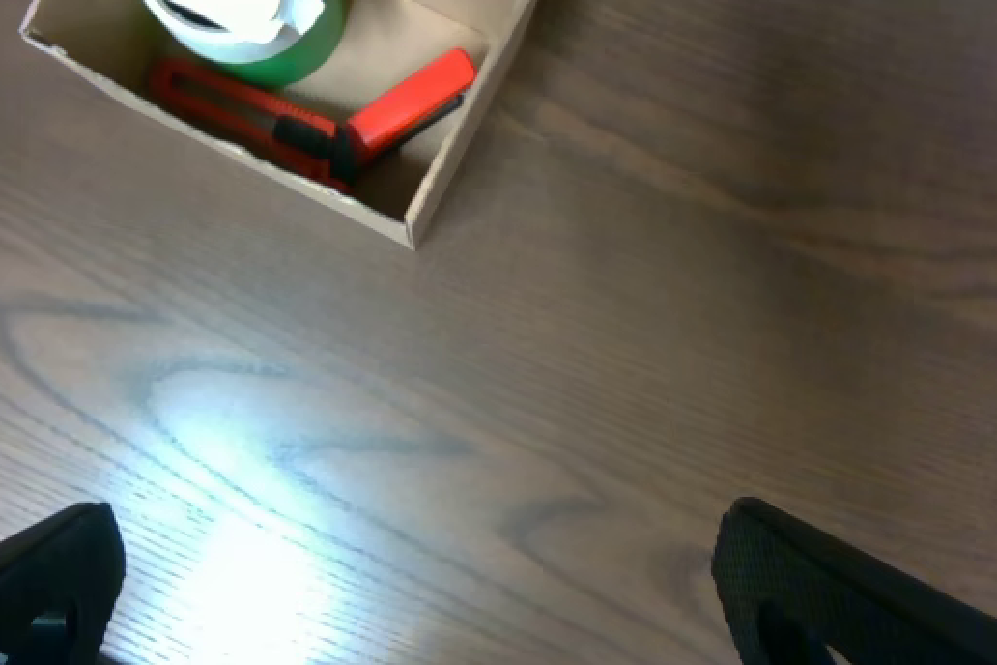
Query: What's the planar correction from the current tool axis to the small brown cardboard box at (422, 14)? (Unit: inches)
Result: You'd move 0.1 in right and 3.2 in up.
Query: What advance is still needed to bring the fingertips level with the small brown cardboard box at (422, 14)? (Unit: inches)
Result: Still 13.0 in.
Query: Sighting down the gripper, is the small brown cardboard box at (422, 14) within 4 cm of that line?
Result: No
